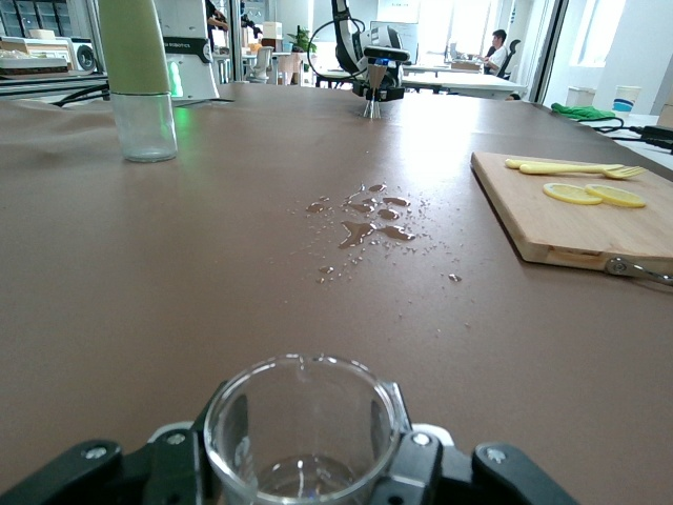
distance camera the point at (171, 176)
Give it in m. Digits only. 0.480
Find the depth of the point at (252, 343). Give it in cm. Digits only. 21.9
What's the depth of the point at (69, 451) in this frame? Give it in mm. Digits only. 106
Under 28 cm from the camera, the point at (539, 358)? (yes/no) Yes
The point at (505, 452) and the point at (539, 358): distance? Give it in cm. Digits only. 13.2
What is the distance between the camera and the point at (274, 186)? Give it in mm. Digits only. 462
